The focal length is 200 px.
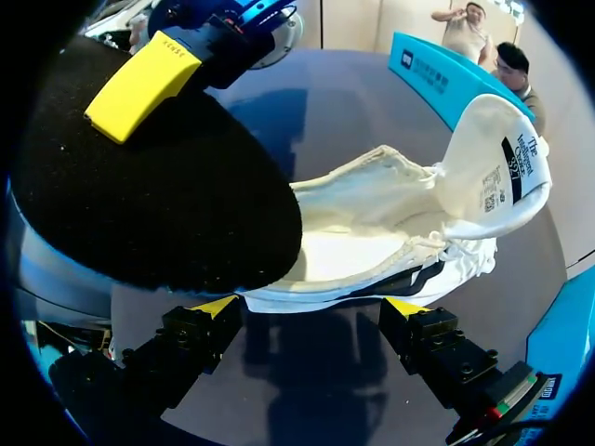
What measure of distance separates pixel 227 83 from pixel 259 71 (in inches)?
18.61

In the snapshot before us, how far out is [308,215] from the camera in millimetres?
152

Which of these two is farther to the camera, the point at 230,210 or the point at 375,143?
the point at 375,143

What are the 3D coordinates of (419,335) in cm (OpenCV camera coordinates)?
(4.6, 4.6, 6.5)

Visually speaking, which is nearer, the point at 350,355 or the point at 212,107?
the point at 212,107

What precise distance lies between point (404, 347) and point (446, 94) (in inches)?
17.73

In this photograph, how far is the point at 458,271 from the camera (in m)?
0.133

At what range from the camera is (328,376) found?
0.476 feet

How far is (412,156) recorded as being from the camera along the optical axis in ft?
0.828

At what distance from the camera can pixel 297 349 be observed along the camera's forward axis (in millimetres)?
158

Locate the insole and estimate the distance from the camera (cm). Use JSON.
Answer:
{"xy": [168, 205], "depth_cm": 4.3}

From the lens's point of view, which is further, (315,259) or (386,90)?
(386,90)

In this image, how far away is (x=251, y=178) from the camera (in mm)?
73

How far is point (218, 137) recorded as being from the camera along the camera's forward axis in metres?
0.063

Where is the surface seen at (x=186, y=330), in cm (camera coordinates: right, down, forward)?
(-5.1, 4.2, 6.1)

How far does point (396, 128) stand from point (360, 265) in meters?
0.249

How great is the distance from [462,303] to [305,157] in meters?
0.273

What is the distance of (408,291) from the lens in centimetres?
13.5

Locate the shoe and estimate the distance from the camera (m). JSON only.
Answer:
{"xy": [372, 218], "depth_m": 0.165}
